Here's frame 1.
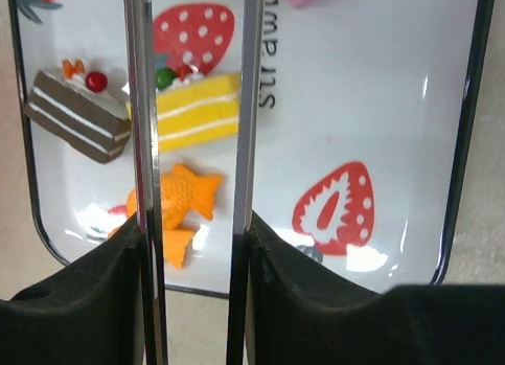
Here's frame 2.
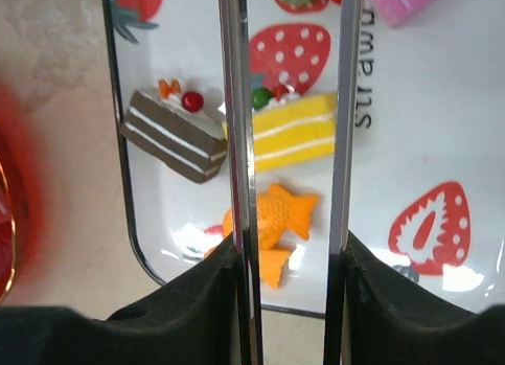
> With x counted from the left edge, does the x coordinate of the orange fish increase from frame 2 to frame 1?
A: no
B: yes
A
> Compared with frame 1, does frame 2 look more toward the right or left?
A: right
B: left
B
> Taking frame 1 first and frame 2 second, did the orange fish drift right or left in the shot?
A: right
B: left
A
